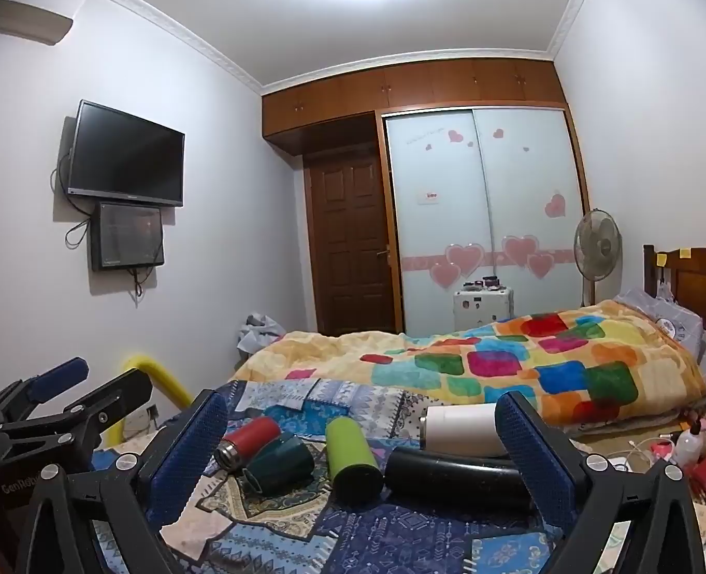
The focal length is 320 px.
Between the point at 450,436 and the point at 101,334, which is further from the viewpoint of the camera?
the point at 101,334

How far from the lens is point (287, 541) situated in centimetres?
27.3

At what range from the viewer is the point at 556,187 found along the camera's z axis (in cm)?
195.6

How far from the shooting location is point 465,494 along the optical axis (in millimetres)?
292

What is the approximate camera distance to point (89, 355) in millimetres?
978

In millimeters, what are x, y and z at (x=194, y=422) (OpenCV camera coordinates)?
(-50, 41, 85)

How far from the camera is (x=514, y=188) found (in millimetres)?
2060

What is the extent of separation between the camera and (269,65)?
2.108m

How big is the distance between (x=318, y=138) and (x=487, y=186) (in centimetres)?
156.9

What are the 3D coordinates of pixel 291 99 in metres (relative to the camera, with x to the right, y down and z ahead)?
(-0.540, -1.656, 2.439)

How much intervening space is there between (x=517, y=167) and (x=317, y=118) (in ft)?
5.339

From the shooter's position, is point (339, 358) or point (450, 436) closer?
point (450, 436)

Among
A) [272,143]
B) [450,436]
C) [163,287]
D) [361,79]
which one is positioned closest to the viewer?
[450,436]

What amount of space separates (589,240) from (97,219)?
2.480 m

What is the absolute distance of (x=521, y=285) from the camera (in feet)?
6.882

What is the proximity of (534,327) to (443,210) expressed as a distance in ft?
4.475

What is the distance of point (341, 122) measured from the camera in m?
2.441

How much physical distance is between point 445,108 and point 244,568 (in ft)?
8.700

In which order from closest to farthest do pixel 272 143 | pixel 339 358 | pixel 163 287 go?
pixel 339 358 < pixel 163 287 < pixel 272 143

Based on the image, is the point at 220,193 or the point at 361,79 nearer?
the point at 220,193

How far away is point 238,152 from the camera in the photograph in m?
2.193

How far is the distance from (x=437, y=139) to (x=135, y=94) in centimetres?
205.9

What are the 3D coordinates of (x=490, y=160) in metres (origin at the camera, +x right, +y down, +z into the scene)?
(1.010, -0.952, 2.091)
